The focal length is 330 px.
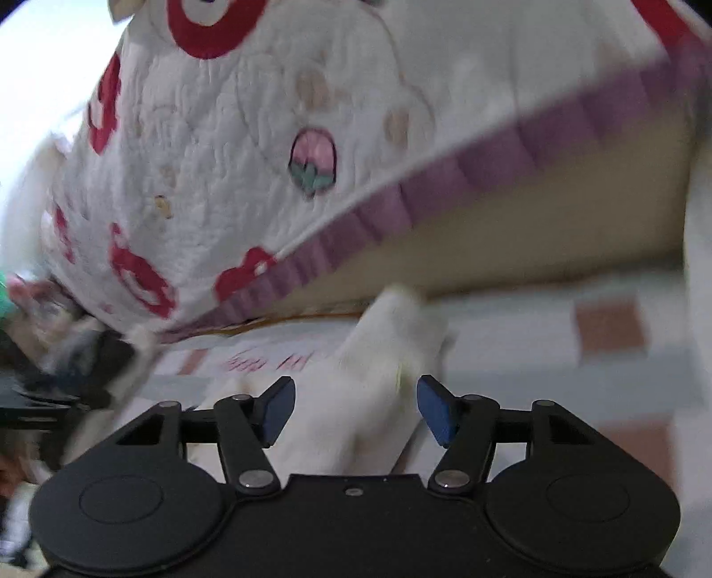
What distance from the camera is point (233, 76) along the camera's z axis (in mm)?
279

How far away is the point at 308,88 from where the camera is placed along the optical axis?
0.880 feet

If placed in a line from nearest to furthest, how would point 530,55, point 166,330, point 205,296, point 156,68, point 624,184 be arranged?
point 530,55 < point 624,184 < point 156,68 < point 205,296 < point 166,330

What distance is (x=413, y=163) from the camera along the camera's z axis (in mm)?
273

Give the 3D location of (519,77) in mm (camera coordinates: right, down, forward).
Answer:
(126, -178, 184)

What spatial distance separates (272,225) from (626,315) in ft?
1.323

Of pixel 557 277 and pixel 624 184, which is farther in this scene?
pixel 557 277

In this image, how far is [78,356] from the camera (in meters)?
0.490

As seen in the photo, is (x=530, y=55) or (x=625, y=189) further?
(x=625, y=189)

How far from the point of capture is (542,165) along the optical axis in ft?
0.712

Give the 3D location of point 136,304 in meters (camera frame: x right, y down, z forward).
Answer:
(-0.561, -0.014, 0.723)

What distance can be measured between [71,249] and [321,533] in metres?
1.131

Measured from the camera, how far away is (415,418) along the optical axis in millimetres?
245

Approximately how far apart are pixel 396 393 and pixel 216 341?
0.426m

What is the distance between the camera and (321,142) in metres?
0.304

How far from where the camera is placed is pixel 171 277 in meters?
0.562

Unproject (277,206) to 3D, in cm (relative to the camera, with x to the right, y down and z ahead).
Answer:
(-9.1, -12.3, 37.4)

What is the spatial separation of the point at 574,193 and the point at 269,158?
1.031 feet

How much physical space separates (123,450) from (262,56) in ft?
1.164

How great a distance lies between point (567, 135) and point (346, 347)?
0.823ft

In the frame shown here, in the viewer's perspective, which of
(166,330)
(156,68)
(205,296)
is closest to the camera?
(156,68)

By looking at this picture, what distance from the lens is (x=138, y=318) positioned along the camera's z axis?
2.530 ft

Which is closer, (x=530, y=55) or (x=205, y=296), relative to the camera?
(x=530, y=55)
